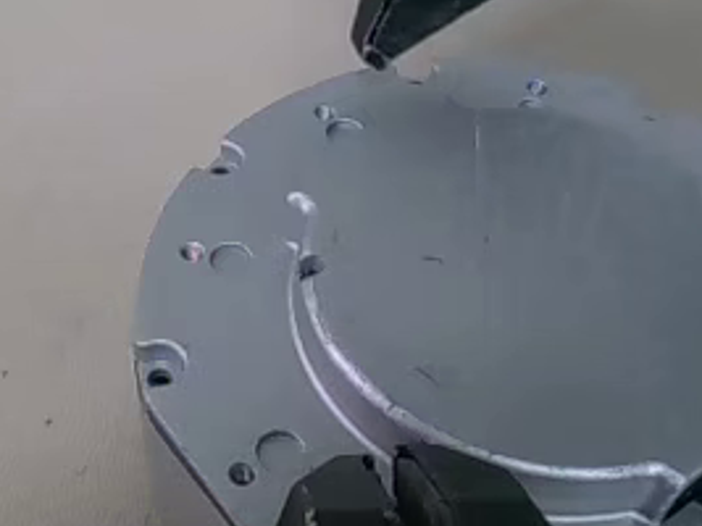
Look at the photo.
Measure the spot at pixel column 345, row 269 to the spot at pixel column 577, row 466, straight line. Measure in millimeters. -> 36 mm.
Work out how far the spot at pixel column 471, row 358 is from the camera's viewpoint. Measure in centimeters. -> 11.8 cm.
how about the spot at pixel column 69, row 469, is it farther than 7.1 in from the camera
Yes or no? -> No.
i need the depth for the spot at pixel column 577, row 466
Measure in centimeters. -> 11.0 cm.
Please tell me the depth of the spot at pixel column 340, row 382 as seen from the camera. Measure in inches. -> 4.6 in.
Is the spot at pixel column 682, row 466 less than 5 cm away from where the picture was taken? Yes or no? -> No.
